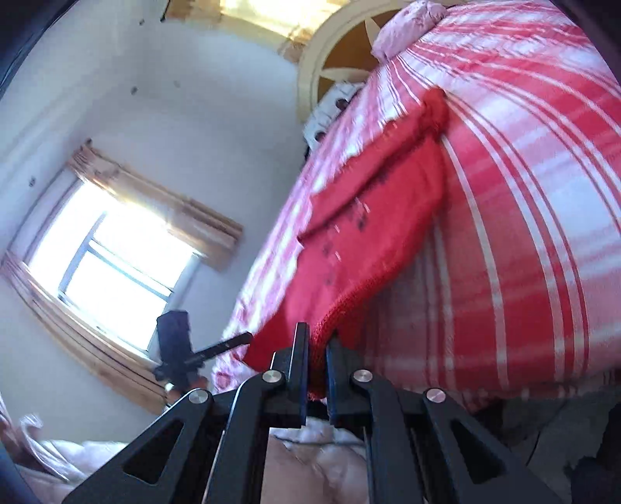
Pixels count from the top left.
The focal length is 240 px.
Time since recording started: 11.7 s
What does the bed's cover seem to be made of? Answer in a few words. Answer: Woven fabric
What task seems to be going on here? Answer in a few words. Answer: Handling or folding a garment
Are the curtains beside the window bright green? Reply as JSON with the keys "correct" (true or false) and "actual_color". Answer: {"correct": false, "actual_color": "beige"}
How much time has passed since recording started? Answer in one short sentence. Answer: 11.7 seconds have passed since recording started.
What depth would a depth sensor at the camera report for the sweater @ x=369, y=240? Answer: From where the picture was taken, the sweater @ x=369, y=240 is about 0.276 meters away.
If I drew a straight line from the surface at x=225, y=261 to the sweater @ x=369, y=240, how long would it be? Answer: In the real scene, the surface at x=225, y=261 and the sweater @ x=369, y=240 are separated by 1.660 meters, point to point.
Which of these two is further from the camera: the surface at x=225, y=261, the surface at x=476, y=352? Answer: Out of the surface at x=225, y=261 and the surface at x=476, y=352, the one further from the camera is the surface at x=225, y=261.
